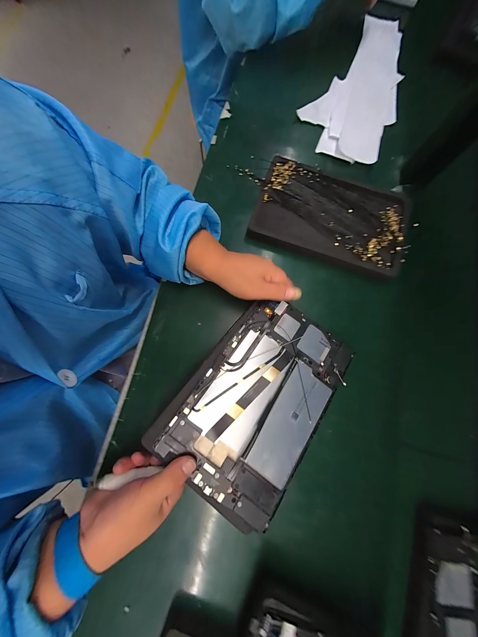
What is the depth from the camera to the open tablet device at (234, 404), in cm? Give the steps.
Opposite edges: (329, 333), (199, 495)
Actual size across the line of sight ≈ 25.5 cm
Size in the image = √((329 − 199)² + (495 − 333)²) = 208 px
Focal length ≈ 210 px
Distance = focal length × actual size ÷ size in the image = 210 × 25.5 ÷ 208 = 25.7 cm
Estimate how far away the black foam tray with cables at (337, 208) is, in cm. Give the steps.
Opposite edges: (258, 197), (404, 243)
Actual size across the line of sight ≈ 25.1 cm
Size in the image = √((404 − 258)² + (243 − 197)²) = 153 px
Distance = focal length × actual size ÷ size in the image = 210 × 25.1 ÷ 153 = 34.5 cm
